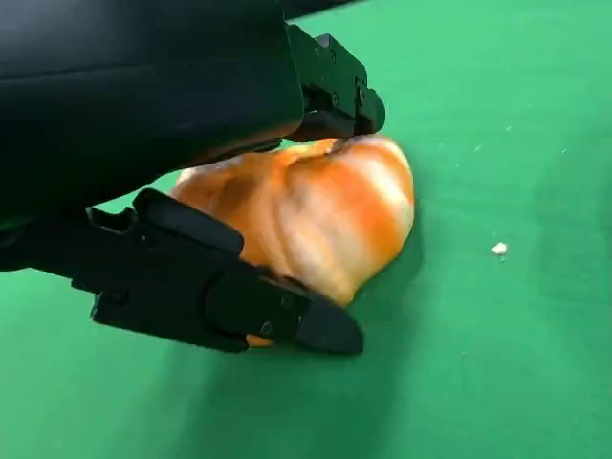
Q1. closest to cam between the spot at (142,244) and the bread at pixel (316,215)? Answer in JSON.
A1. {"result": "spot at (142,244)"}

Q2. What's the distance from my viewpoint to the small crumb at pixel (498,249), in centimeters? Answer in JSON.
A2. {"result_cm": 12.5}

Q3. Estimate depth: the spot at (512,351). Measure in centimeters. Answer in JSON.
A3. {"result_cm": 10.1}

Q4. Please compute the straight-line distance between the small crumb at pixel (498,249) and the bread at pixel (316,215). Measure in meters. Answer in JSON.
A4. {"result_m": 0.062}

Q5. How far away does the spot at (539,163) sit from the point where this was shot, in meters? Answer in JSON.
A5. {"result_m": 0.144}

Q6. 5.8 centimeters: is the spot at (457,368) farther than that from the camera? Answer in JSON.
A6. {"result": true}

